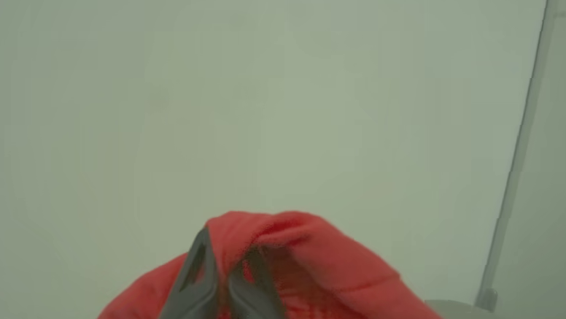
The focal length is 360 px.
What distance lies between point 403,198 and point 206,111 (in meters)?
0.448

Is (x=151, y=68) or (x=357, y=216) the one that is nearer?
(x=151, y=68)

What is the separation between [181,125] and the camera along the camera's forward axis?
0.424m

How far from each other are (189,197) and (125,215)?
0.082 meters

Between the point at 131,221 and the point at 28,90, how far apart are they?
171 millimetres

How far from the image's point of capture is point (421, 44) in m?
0.663

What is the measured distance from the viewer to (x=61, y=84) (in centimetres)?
34.3

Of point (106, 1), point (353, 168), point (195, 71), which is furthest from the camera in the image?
point (353, 168)

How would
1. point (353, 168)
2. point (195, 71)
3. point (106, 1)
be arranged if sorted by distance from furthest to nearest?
1. point (353, 168)
2. point (195, 71)
3. point (106, 1)

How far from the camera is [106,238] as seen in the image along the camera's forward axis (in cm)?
38.9

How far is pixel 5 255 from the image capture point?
32.5 centimetres

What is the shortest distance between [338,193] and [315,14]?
25.5cm

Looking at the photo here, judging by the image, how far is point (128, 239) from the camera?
0.404 metres

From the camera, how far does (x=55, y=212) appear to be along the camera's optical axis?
13.83 inches

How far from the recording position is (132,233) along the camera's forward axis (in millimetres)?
406

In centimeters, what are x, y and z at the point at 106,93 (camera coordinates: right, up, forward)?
(-18.3, 6.9, 36.9)

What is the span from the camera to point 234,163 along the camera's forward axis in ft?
1.553

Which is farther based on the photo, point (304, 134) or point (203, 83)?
point (304, 134)

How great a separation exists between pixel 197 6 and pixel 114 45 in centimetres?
10.1

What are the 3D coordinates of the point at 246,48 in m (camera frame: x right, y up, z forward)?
(-0.046, 0.131, 0.457)

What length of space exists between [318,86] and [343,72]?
0.049 metres

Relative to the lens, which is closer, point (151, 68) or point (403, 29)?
point (151, 68)

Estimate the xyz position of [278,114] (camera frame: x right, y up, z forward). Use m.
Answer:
(-0.008, 0.059, 0.498)
